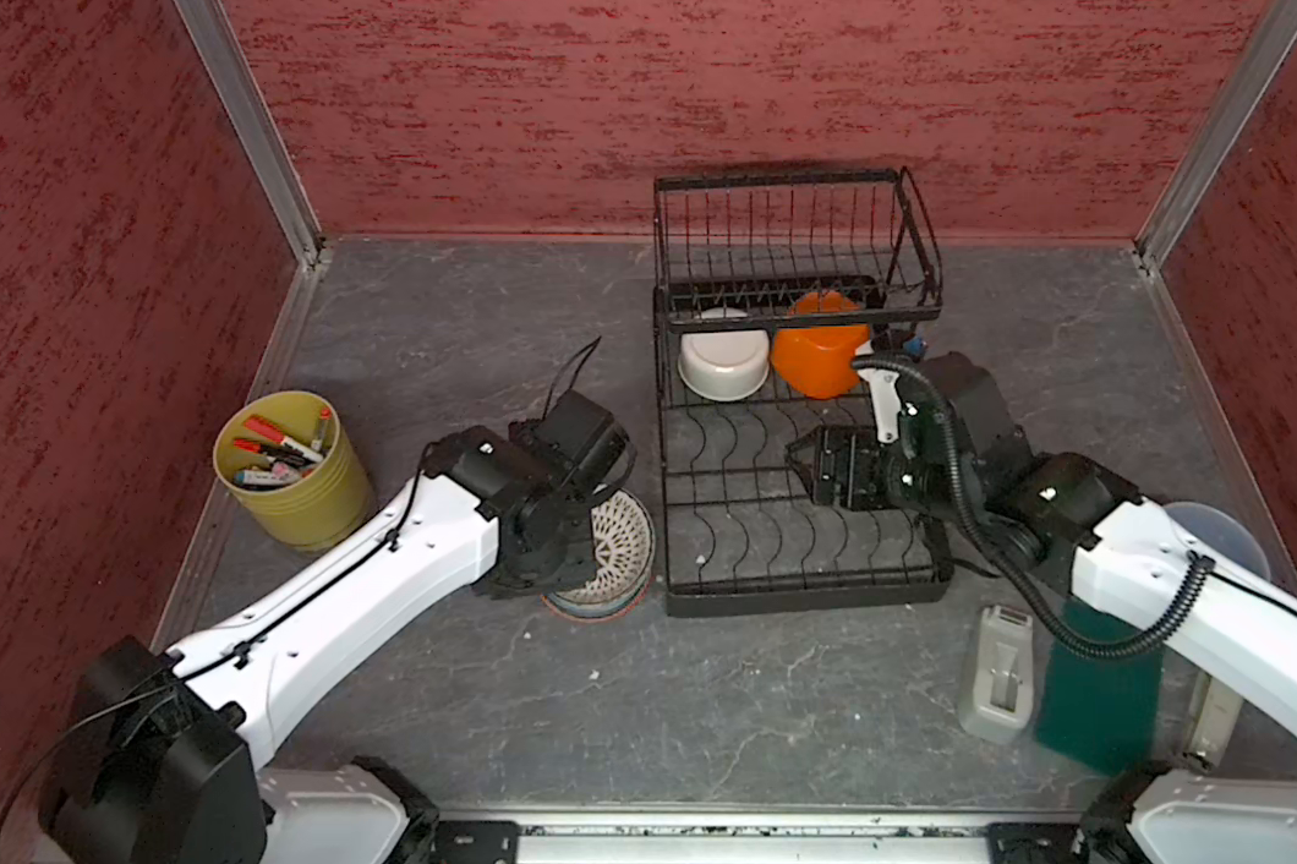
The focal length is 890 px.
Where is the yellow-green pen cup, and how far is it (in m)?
(285, 457), 0.904 m
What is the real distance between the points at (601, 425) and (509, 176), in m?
0.617
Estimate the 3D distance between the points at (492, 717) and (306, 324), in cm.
58.5
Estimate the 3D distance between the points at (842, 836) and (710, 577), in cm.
26.2
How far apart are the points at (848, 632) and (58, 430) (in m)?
0.757
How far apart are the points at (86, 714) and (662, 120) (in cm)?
85.5
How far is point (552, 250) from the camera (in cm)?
123.3
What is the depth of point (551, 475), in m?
0.585
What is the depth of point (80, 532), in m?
0.809
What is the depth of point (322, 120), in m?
1.122
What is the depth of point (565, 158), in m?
1.166
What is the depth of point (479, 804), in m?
0.793
